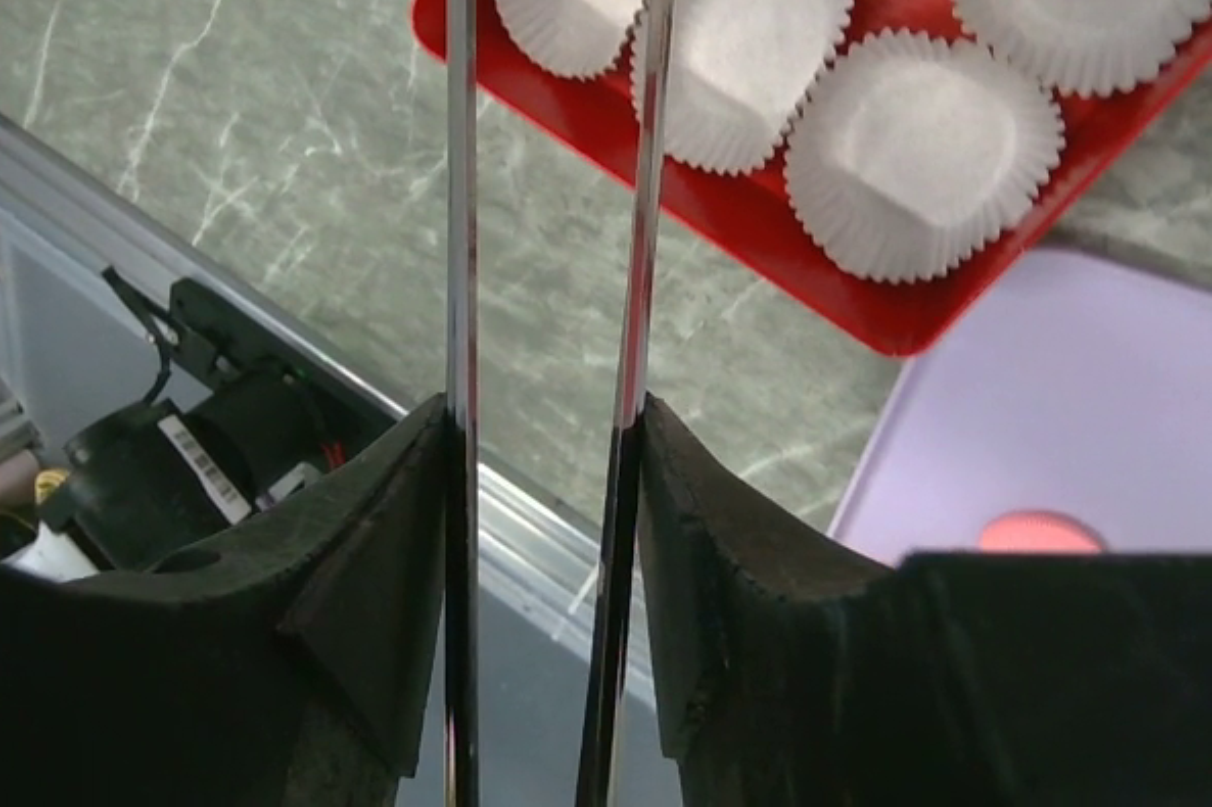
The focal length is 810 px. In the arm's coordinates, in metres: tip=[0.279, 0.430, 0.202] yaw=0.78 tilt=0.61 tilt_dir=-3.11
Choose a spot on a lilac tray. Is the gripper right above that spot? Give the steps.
Lilac tray: pixel (1063, 399)
Where the gripper would land: (779, 170)
Offset right in the image: about 0.106 m
Offset up in the image: about -0.073 m
Image right, in the arm's axes = (cos(yaw), sin(yaw)) = (cos(0.78), sin(0.78)) = (0.711, 0.703)
Image up, in the arm's axes = (-sin(yaw), cos(yaw)) = (-0.703, 0.711)
Move = offset right * image right + offset up * image up = 0.106 * (0.711, 0.703) + (-0.073) * (-0.703, 0.711) = (0.127, 0.023) m
New position = tip + move = (0.279, 0.430) + (0.127, 0.023) = (0.406, 0.453) m
Length of the move = sqrt(0.127^2 + 0.023^2) = 0.129 m
Lined up (within 0.02 m)? 0.129 >= 0.02, so no
